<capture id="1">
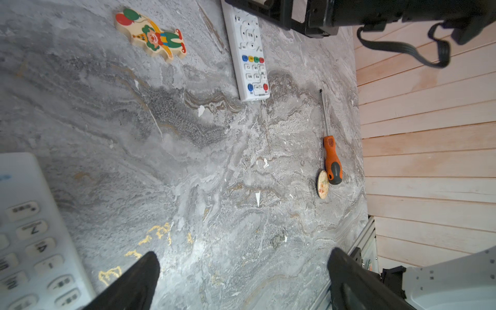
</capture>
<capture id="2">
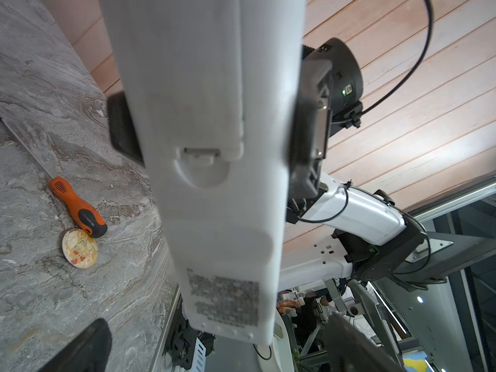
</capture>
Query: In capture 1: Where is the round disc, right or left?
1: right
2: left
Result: 1
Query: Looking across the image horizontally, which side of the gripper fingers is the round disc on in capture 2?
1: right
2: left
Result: 2
